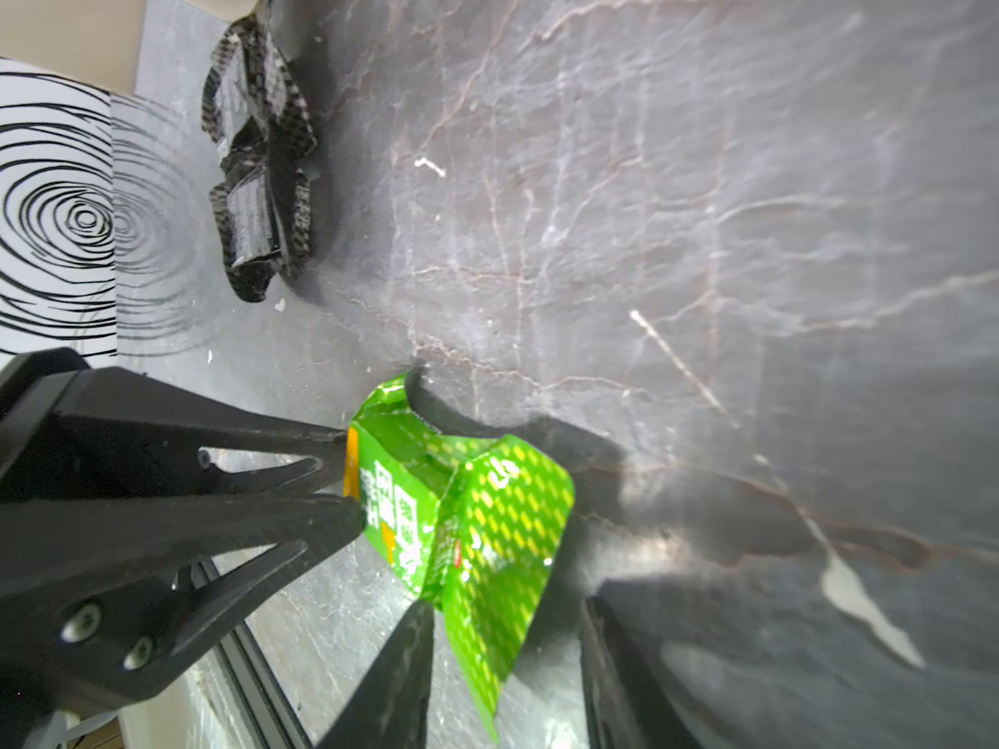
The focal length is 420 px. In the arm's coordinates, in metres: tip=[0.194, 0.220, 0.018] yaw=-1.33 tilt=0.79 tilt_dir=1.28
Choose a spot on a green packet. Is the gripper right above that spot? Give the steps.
Green packet: at (468, 503)
Where the gripper would land: (511, 610)
Error right in the image ≈ -0.015 m
Error up in the image ≈ 0.019 m
Image right, in the arm's axes = (cos(yaw), sin(yaw)) = (cos(-1.33), sin(-1.33)) = (0.238, -0.971)
Image up, in the arm's axes = (-sin(yaw), cos(yaw)) = (0.971, 0.238)
Move = error right × image right + error up × image up = -0.015 × (0.238, -0.971) + 0.019 × (0.971, 0.238) = (0.015, 0.019) m
Target = tip + move = (0.194, 0.220) + (0.015, 0.019) = (0.209, 0.239) m
Length of the move = √(0.015² + 0.019²) = 0.024 m
Lined up (within 0.02 m)? 0.024 ≥ 0.02, so no
